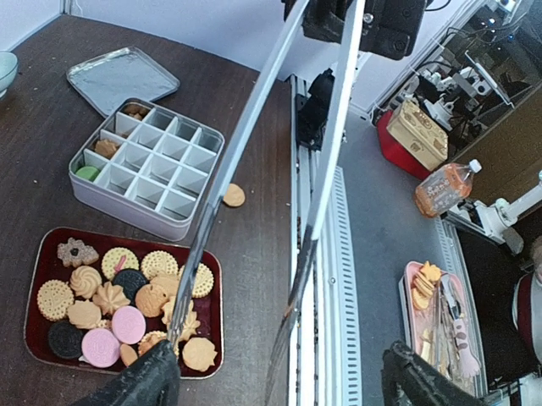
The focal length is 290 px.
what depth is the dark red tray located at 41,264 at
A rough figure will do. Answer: About 10 inches
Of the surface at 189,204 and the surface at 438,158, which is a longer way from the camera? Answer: The surface at 438,158
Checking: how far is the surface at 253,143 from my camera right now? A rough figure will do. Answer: About 21 inches
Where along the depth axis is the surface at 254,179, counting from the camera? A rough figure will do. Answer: About 20 inches
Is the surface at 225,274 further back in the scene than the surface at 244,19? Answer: No
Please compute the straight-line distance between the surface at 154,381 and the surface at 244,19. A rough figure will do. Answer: About 31 inches
